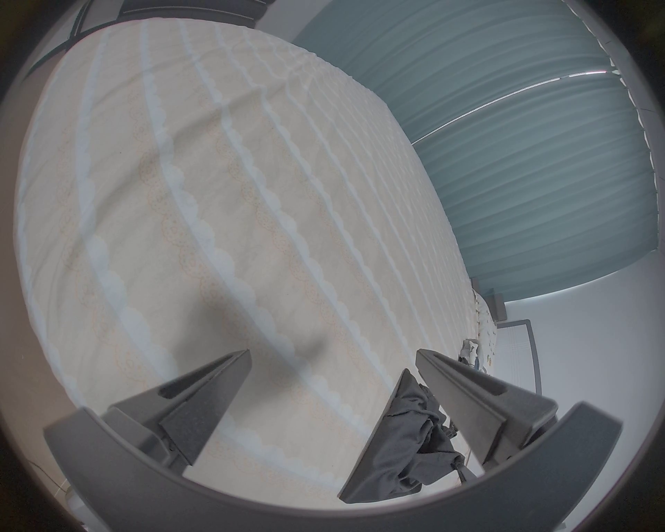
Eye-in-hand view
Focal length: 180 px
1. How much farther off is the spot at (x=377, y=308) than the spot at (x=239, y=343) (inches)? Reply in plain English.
Around 5.1 inches, I think.
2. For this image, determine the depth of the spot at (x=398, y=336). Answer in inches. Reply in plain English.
10.7 inches or so.
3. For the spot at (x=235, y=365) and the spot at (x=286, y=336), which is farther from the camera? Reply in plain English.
My answer is the spot at (x=286, y=336).
